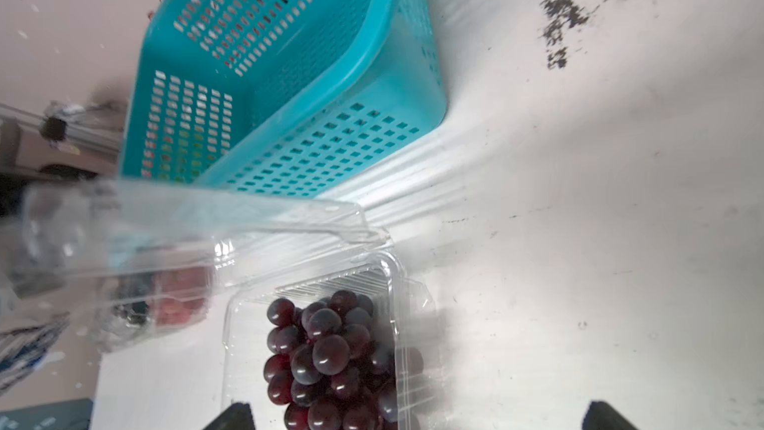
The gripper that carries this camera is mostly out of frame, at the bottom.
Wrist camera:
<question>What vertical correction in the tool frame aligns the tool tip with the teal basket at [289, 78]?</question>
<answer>Up 60mm</answer>
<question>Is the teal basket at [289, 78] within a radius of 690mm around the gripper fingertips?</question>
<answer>Yes</answer>
